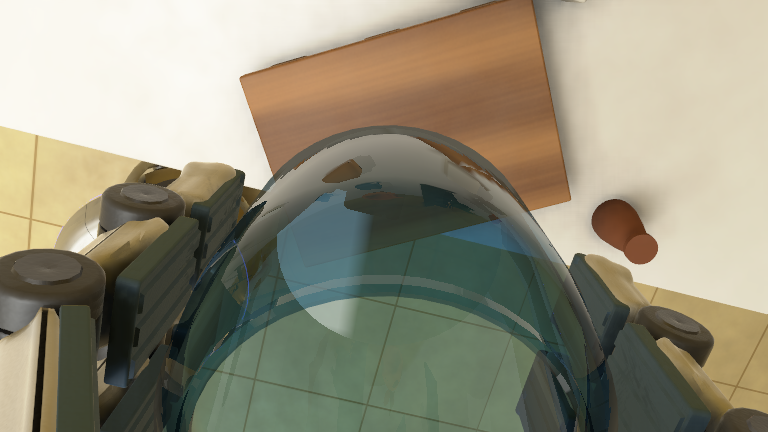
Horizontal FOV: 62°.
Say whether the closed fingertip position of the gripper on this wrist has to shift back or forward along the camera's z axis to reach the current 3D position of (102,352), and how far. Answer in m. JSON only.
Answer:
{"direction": "back", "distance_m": 0.024}

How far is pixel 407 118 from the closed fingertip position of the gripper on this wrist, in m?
0.35

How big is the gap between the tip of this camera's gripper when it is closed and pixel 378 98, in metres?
0.35

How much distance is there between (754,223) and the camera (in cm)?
53.6

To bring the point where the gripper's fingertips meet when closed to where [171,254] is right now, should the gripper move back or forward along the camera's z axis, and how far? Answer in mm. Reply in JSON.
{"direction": "back", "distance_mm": 41}

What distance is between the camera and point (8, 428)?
6.6cm

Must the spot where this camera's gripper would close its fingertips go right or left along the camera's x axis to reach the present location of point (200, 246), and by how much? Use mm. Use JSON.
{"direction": "left", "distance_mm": 38}

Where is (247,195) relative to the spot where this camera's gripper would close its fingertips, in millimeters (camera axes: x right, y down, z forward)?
(-320, -73, 1349)

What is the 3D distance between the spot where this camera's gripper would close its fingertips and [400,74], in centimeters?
34.9

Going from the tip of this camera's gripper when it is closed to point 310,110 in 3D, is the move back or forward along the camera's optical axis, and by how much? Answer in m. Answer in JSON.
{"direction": "forward", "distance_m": 0.334}

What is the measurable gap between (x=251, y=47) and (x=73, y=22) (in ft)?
0.45

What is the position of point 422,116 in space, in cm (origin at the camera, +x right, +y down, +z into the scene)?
(2.9, -7.5, 48.0)

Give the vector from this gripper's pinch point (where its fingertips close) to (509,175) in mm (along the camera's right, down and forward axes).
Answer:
(96, -57, 347)

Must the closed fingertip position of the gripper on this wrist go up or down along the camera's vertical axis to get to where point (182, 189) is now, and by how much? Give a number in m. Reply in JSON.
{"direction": "up", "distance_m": 0.031}

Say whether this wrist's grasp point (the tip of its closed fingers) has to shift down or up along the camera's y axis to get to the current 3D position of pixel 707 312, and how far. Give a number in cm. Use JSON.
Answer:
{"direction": "down", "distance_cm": 21.1}

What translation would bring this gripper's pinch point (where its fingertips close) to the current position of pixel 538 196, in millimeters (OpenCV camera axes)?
(119, -41, 352)

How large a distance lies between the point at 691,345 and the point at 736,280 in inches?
19.67

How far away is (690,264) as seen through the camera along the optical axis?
0.55 m

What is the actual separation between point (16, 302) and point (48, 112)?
0.50 meters

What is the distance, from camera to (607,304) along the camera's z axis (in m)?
0.13
